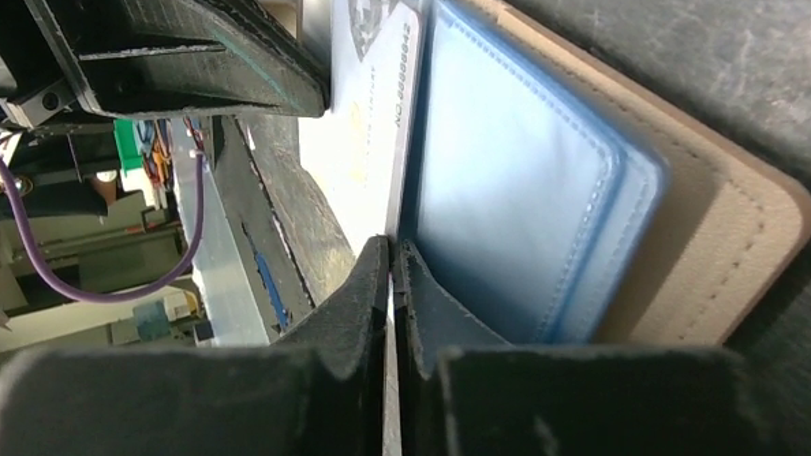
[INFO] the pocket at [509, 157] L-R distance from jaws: right: 2.2 cm
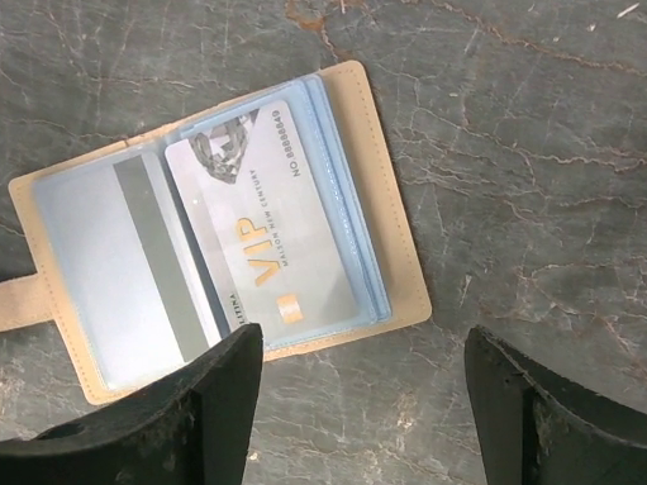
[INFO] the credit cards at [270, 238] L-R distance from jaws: left: 3.7 cm
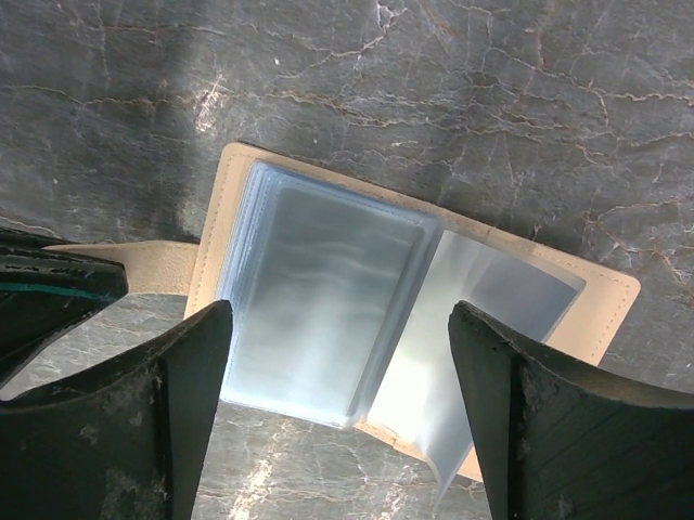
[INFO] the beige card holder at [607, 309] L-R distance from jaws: right: 11.4 cm
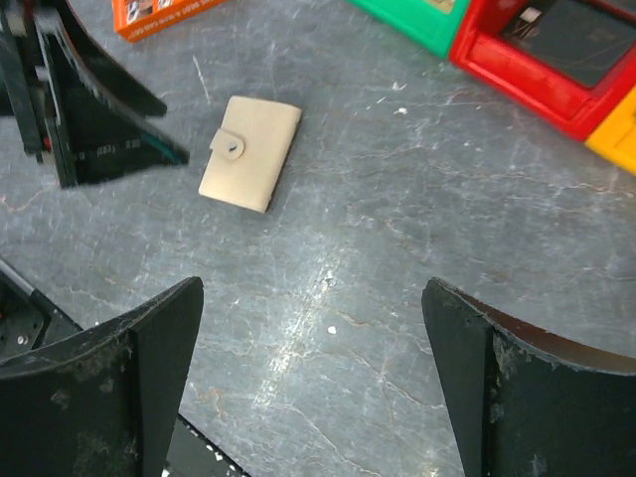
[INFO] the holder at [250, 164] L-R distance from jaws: left: 5.7 cm
